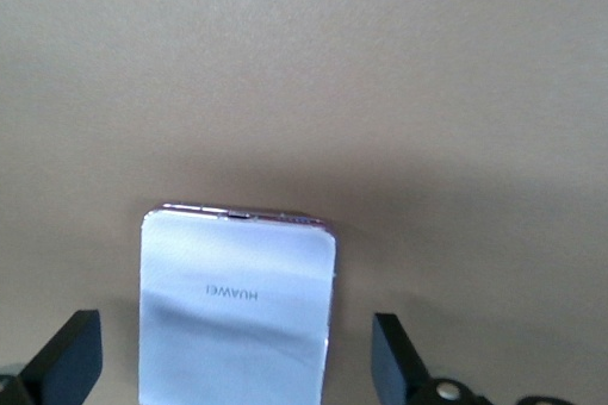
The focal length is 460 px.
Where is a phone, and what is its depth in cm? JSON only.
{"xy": [237, 280], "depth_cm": 17.1}
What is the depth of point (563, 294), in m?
0.182
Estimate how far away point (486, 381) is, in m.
0.190
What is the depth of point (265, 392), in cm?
17.8
